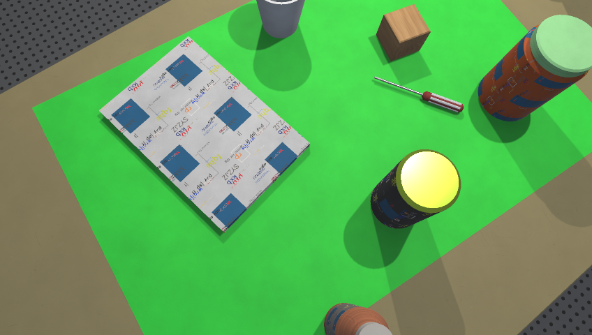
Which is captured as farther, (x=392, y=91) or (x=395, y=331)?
(x=392, y=91)

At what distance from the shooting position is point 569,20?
0.441 m

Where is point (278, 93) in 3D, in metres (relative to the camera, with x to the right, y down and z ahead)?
(-0.024, -0.101, 0.548)

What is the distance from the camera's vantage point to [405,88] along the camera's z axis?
55.0 centimetres

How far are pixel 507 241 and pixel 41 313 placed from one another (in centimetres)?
56.7

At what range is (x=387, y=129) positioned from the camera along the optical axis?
540mm

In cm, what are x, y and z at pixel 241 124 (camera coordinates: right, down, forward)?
(-7.2, -5.6, 52.0)

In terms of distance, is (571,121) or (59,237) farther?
(571,121)

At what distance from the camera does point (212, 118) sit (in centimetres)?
52.1

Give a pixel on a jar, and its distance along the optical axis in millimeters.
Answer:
[537, 68], 442 millimeters

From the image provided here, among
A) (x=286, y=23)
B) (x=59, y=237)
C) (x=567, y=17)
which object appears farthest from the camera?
(x=286, y=23)

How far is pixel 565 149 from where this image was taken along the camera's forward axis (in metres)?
0.543

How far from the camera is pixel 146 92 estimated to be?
0.527m

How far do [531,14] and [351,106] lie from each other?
0.324 metres

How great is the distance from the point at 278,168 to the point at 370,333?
0.242m

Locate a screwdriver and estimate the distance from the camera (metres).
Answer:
[433, 98], 0.542 metres

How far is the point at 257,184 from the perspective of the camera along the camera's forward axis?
49.8cm

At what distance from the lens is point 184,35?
568mm

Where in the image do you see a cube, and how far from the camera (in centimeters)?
[402, 32], 52.9 centimeters

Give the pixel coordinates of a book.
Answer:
[205,132]

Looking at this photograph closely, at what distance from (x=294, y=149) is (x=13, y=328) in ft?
1.261
